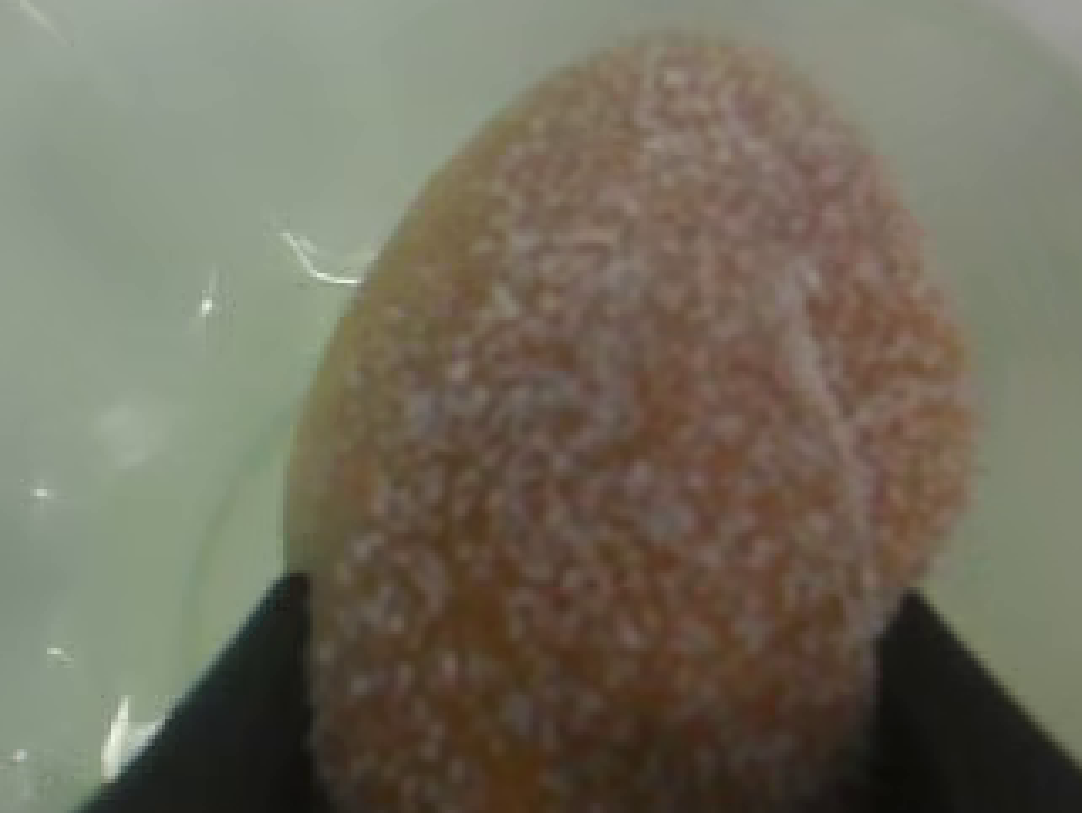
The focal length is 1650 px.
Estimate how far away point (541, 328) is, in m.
0.100
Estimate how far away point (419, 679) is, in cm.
9.3
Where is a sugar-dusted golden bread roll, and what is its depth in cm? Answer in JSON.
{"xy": [632, 467], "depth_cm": 9.4}
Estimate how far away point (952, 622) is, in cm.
24.3
